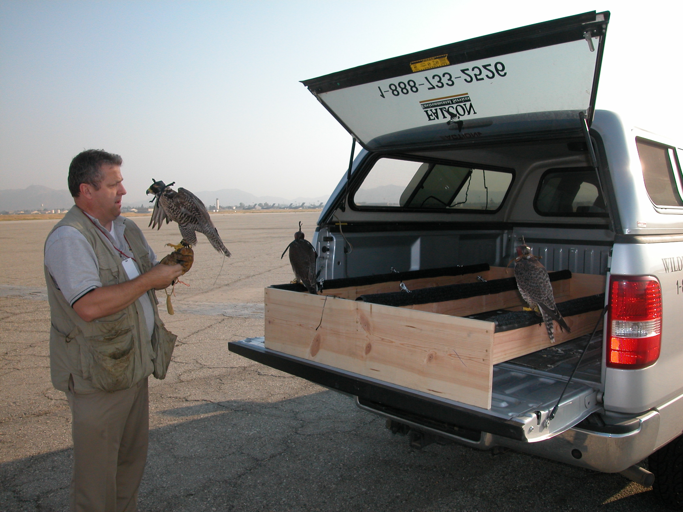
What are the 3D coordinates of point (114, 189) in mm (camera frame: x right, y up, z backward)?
(-1208, 355, -2588)

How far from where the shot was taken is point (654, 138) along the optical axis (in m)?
3.11

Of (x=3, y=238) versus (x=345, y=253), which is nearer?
(x=345, y=253)

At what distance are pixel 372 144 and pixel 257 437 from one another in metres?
2.57

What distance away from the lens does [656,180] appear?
10.2ft

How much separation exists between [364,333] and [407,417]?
1.80 feet

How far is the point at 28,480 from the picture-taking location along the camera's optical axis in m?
3.35

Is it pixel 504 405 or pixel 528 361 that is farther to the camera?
pixel 528 361

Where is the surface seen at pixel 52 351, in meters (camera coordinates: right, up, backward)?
(-1.48, -0.49, -2.49)

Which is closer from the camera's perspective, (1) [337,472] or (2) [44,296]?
(1) [337,472]

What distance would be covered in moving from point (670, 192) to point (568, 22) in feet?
5.13

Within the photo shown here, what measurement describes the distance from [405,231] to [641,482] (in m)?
2.83

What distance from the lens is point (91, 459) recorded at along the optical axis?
8.00ft

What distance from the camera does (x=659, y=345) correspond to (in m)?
2.56

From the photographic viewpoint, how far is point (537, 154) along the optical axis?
217 inches

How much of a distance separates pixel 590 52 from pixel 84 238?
2.68 meters

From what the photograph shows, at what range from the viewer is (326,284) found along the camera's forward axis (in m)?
3.82

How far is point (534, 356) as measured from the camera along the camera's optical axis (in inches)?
142

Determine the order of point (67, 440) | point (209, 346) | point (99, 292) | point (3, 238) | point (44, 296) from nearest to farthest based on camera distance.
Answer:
point (99, 292) → point (67, 440) → point (209, 346) → point (44, 296) → point (3, 238)

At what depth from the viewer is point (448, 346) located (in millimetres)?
2479

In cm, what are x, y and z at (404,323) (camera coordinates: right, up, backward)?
(34, -37, -266)

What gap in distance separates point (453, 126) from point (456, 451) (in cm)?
251

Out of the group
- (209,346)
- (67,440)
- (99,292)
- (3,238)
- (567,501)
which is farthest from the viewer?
(3,238)
